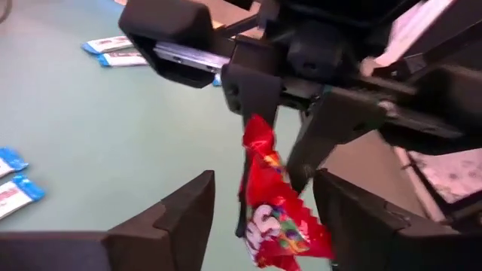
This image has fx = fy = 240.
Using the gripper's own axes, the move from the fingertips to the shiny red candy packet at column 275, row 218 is 0 centimetres right, 0 centimetres down and 2 centimetres back.
